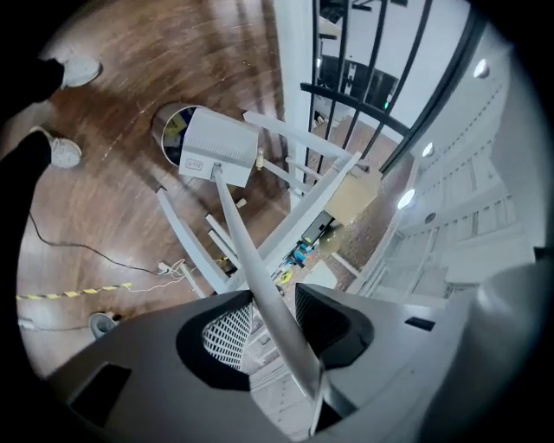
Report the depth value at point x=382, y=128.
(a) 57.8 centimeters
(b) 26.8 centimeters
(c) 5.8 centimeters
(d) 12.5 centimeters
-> a
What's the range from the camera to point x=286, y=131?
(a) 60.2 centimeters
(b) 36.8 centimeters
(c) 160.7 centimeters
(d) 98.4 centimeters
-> a
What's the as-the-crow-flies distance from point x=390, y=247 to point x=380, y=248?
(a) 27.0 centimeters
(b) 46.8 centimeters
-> b
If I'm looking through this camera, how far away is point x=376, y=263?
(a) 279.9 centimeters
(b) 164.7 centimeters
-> a
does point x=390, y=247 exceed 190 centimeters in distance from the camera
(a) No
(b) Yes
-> b
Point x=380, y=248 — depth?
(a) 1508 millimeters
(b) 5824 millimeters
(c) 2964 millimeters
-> c
